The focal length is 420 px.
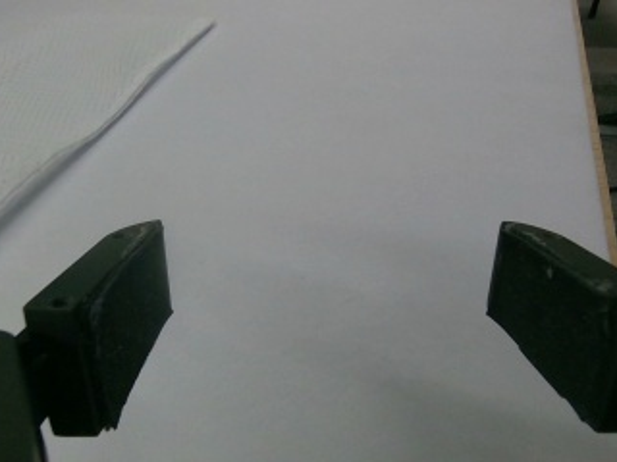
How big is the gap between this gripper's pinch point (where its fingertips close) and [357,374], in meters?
0.046

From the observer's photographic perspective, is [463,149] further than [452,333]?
Yes

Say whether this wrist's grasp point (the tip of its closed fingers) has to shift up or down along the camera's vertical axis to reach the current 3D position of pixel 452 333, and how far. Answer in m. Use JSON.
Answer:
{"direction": "down", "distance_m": 0.028}

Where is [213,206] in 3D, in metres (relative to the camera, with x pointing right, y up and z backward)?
(-0.045, 0.011, -0.199)

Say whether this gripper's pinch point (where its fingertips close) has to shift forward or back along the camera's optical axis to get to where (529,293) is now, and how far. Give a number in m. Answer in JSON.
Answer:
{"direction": "back", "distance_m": 0.027}

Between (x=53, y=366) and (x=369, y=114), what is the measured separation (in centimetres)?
19.6

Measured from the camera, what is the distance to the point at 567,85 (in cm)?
21.7

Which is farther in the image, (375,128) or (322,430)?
(375,128)

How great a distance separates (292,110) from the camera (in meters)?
0.241

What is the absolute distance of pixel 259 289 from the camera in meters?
0.163

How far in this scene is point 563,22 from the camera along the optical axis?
0.851ft

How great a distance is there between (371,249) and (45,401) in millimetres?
123

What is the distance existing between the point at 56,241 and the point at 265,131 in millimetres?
119

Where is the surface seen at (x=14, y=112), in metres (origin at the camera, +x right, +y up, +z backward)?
(-0.209, 0.085, -0.295)

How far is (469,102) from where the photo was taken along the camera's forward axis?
0.722 ft

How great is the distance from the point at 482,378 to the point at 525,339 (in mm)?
46

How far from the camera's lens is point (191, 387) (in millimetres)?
141

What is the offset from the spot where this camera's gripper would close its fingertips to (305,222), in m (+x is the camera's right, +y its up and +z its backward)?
(-0.009, 0.010, -0.070)

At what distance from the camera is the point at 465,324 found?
0.140 meters

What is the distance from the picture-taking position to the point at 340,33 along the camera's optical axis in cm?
29.4

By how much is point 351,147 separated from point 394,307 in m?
0.093

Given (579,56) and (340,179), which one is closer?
(340,179)

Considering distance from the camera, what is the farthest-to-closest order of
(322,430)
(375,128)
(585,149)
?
1. (375,128)
2. (585,149)
3. (322,430)

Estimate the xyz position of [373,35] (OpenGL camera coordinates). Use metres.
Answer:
(0.044, 0.133, -0.285)

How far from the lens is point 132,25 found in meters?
0.368

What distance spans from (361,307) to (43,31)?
43.0cm

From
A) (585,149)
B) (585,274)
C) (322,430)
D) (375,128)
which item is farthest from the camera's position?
(375,128)
